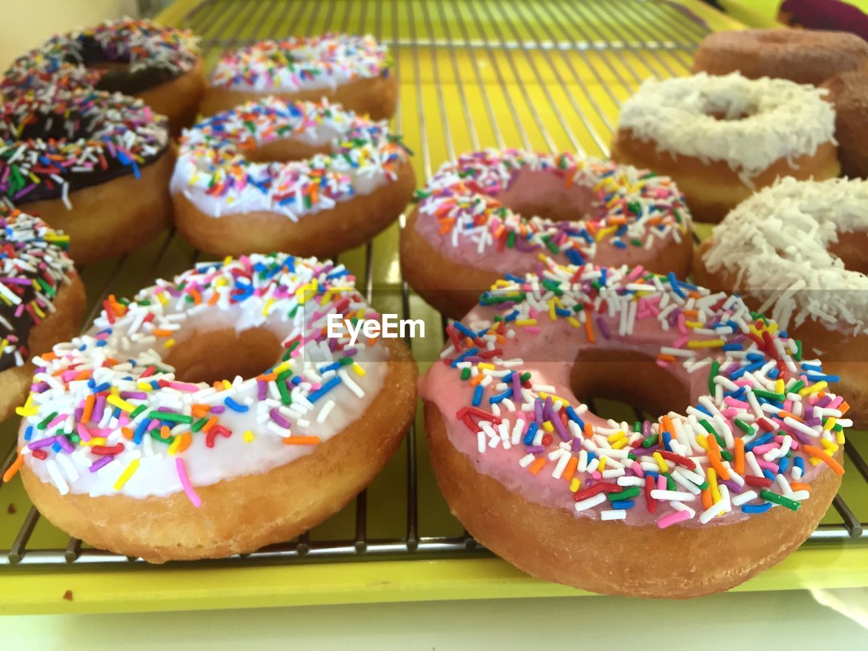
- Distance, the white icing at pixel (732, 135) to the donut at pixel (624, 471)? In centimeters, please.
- 16.9 cm
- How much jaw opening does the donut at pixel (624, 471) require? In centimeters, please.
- 10.0 cm
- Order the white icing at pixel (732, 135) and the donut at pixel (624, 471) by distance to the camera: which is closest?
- the donut
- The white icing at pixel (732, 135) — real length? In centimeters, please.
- 7.6 cm
